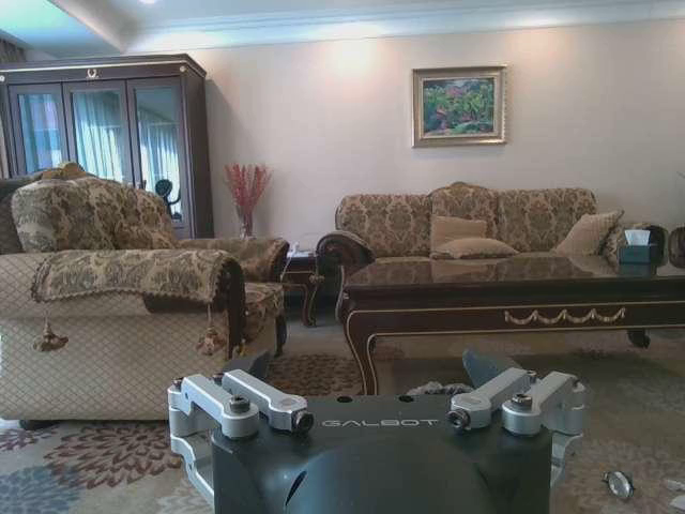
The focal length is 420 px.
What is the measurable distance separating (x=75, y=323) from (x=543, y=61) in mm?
3878

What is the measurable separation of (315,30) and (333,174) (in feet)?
4.03

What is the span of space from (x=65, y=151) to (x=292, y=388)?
2.94m

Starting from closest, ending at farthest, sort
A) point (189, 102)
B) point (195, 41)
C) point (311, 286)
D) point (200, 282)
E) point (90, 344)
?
point (200, 282) < point (90, 344) < point (311, 286) < point (189, 102) < point (195, 41)

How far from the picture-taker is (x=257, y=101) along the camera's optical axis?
3.70 meters

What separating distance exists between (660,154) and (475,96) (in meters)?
1.66

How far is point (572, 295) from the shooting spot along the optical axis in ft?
5.26

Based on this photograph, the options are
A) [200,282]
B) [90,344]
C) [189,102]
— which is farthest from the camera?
[189,102]

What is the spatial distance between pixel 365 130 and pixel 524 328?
254.7cm

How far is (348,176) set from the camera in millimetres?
3730

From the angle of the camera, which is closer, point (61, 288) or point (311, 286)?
point (61, 288)

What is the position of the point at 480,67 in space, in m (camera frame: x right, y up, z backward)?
(1.152, 1.657, -3.562)

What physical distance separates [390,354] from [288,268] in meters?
1.00

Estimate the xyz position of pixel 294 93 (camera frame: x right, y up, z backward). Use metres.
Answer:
(-0.434, 1.480, -3.680)

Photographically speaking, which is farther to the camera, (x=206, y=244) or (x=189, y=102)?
(x=189, y=102)

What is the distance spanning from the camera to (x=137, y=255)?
1426 mm

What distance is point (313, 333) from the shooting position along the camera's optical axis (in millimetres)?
2882

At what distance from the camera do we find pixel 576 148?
360.8cm

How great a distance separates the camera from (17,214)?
1.50 meters

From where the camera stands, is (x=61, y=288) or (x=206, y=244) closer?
(x=61, y=288)

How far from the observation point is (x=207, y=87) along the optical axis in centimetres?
371.0

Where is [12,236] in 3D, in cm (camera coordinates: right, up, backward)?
(-121.3, 9.8, -152.6)

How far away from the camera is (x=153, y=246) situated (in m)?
1.95
